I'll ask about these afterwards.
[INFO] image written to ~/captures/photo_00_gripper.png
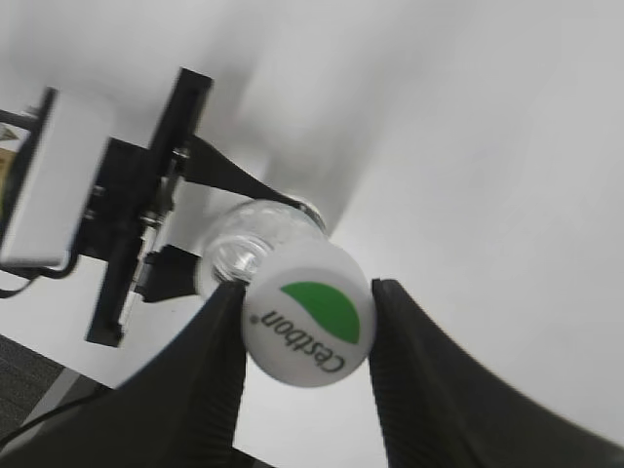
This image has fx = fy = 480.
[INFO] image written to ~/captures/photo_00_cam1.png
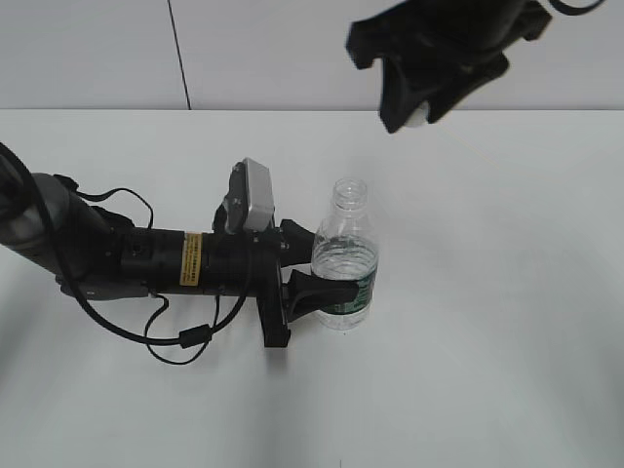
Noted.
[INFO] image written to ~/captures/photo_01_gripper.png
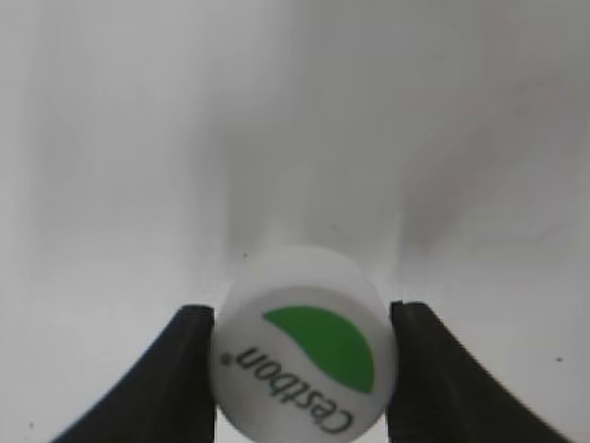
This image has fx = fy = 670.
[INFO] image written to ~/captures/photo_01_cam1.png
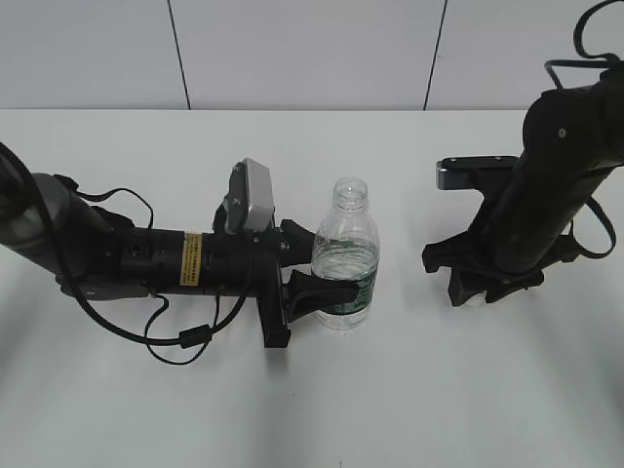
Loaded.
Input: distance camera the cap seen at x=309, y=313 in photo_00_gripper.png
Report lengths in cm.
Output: ~10.8 cm
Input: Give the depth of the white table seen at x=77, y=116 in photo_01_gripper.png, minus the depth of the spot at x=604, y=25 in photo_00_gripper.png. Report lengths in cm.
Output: -18.0 cm
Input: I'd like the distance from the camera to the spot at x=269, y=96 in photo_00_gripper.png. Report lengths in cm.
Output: ~33.9 cm
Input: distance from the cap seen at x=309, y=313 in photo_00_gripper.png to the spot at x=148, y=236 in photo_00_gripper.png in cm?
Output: ~18.4 cm
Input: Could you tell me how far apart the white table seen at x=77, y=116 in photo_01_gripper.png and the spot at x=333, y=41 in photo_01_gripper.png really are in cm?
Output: ~5.4 cm
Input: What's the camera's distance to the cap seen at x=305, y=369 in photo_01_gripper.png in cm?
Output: ~10.6 cm
